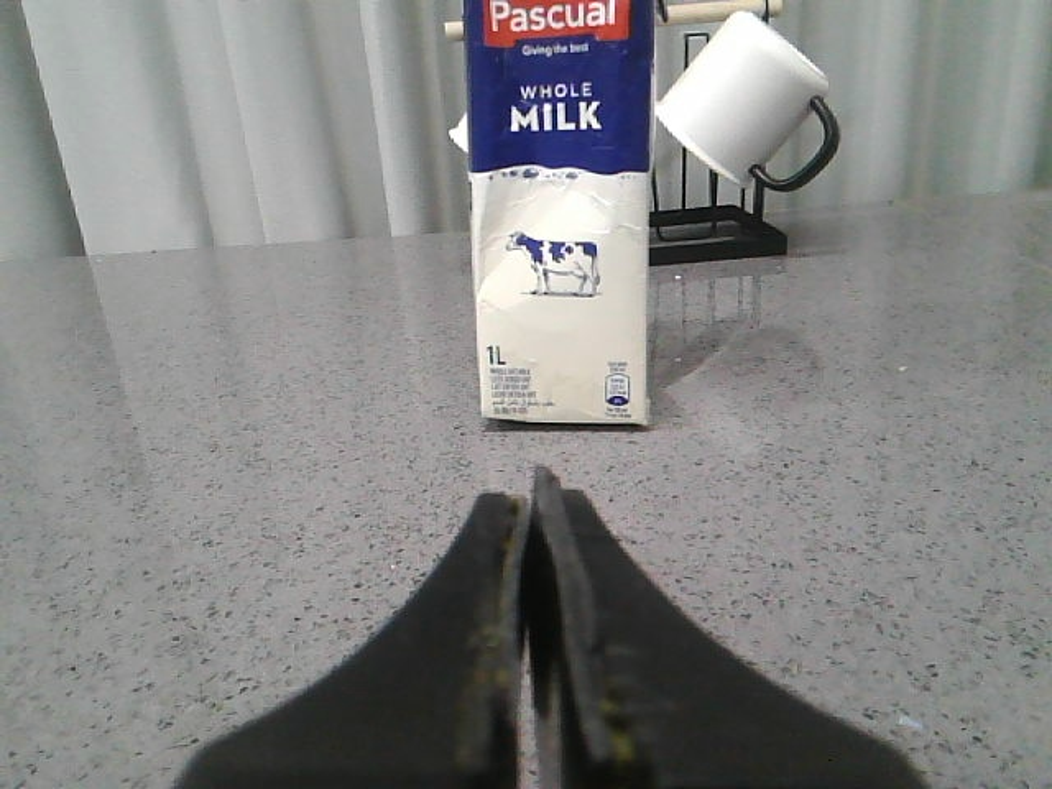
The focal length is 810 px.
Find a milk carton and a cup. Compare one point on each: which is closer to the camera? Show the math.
Milk carton: pixel (561, 81), depth ~ 30.7 cm
Cup: pixel (750, 86), depth ~ 53.2 cm
Compare the depths: 30.7 < 53.2
Closer to the camera: milk carton
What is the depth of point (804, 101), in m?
0.540
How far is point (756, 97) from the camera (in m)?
0.534
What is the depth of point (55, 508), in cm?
32.9
